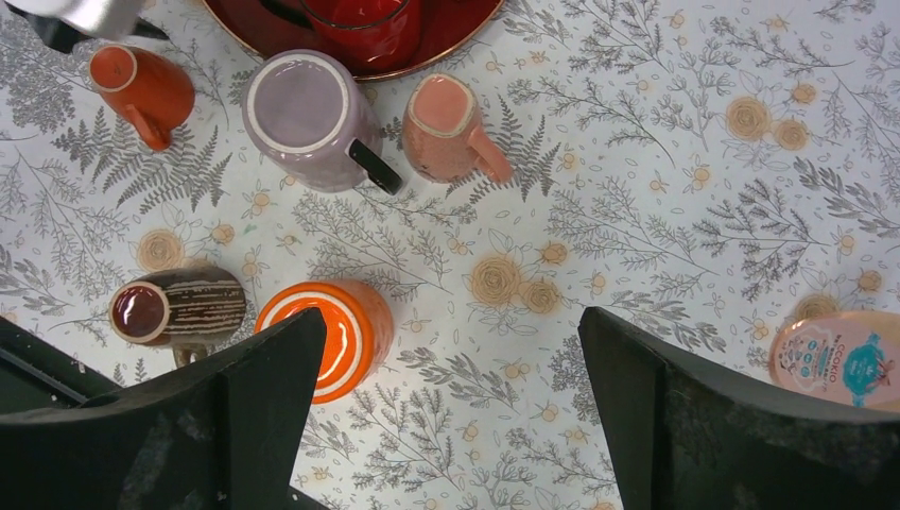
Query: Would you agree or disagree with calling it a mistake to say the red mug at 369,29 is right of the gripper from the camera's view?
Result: Agree
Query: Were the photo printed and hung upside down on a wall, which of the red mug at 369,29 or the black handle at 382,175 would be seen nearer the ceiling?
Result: The black handle
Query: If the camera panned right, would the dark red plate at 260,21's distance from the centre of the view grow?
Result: Yes
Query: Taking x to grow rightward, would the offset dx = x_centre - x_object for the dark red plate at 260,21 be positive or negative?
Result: Positive
